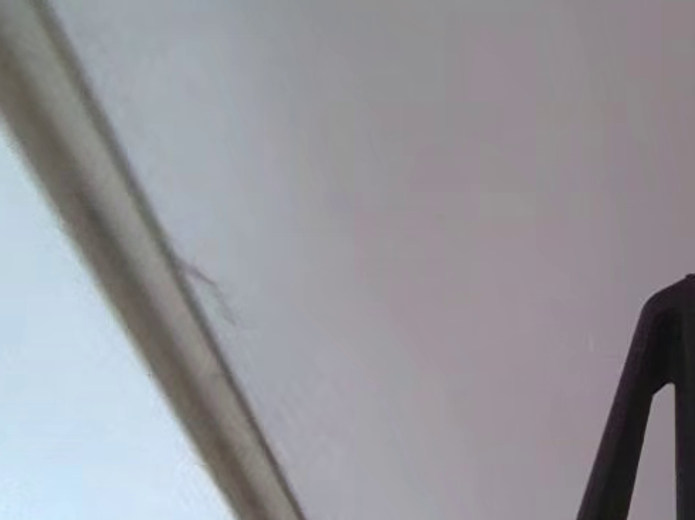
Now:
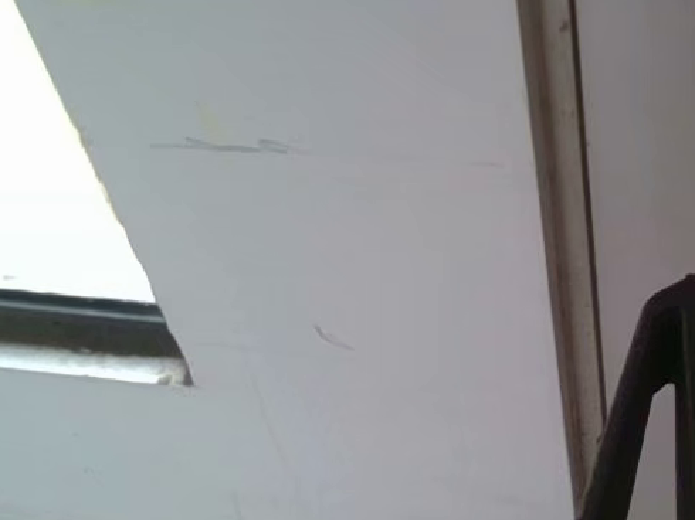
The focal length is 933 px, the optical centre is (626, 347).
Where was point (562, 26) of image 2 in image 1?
[221, 382]
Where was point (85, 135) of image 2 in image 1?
out of view
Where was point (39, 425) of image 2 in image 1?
out of view
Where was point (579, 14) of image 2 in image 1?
[236, 368]
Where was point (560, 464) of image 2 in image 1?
out of view
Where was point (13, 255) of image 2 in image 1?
out of view
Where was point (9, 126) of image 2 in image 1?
out of view
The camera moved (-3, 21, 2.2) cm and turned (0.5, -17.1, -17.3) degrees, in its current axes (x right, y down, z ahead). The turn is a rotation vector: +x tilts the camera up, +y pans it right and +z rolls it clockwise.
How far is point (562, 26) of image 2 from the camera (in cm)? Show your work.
Match in image 1: (221, 382)
Lens distortion: small
With the camera's turn undone = (221, 382) rotated by (-0.5, 17.1, 17.3) degrees = (524, 314)
Parallax in y = 314 − 26 = 288 px
Pixels from centre = 314 − 347 = -33 px
Depth = (focal length × move down − pixels from centre × move ahead) ÷ parallax = (933 × 21 − (-33) × 2.2) ÷ 288 = (19593 − (-72.6)) ÷ 288 = 19665.6 ÷ 288 = 68.3 cm
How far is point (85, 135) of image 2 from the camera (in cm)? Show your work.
Match in image 1: out of view, so can't triangulate
Depth ≈ 77.3 cm
